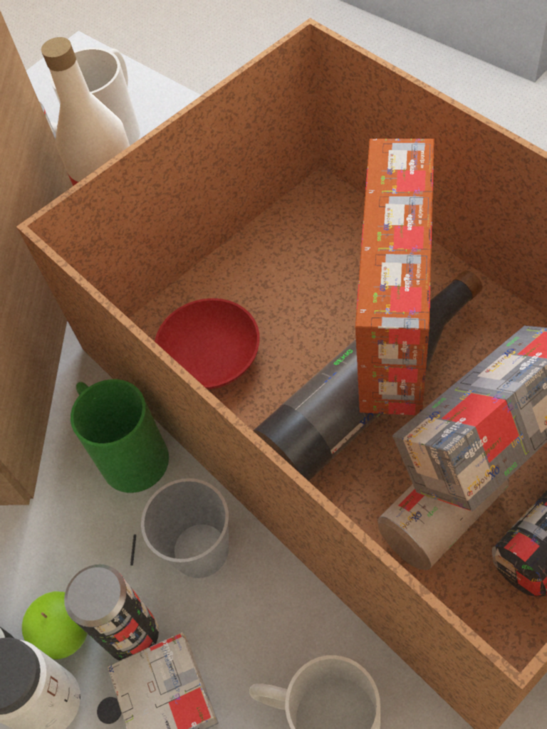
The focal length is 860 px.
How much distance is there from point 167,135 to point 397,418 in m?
0.383

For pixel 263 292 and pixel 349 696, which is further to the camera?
pixel 263 292

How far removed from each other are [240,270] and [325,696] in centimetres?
50.3

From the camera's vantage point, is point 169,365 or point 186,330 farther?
point 186,330

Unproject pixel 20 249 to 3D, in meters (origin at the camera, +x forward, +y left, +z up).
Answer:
(0.906, 0.266, 0.121)

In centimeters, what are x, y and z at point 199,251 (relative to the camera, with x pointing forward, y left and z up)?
(105.3, 9.0, 13.8)

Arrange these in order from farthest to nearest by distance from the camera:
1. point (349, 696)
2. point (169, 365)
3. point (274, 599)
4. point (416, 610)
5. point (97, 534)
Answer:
point (97, 534)
point (274, 599)
point (349, 696)
point (169, 365)
point (416, 610)

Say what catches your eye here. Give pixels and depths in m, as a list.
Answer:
- coin (109, 710): 0.796 m
- box (481, 424): 0.733 m

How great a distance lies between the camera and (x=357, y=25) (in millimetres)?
2535

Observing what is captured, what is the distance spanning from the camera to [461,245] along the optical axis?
3.302ft

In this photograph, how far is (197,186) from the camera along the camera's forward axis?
0.976 meters

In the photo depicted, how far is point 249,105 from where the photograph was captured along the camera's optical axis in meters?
0.956

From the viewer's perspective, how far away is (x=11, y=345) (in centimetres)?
87.6

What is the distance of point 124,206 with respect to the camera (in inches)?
35.86

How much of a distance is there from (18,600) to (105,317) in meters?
0.305

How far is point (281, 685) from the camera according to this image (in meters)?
0.794

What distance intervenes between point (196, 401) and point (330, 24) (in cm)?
210.4

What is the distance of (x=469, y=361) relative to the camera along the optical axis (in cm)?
95.1
